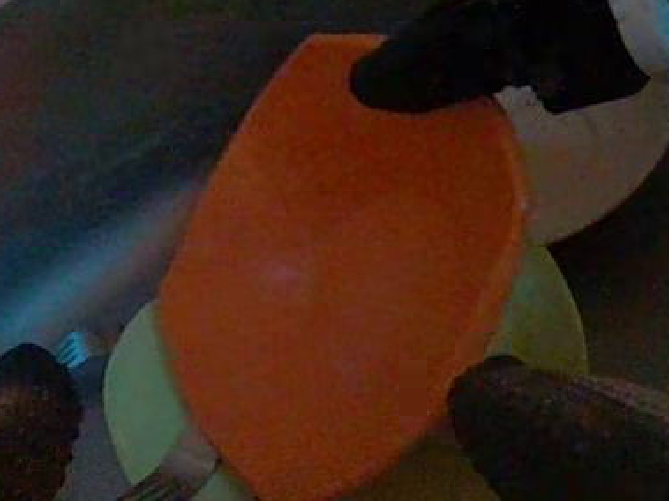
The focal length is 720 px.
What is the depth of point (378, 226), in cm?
29.3
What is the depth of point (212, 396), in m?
0.336
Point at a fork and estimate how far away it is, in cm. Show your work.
Pixel: (187, 464)
Edge pixels: (155, 467), (188, 499)
Span in the image = √((188 − 155)² + (499 − 467)²) = 46 px
Real span ≈ 2.3 cm
Depth = focal length × real span ÷ span in the image = 720 × 2.3 ÷ 46 = 36.0 cm
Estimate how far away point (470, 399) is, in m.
0.103
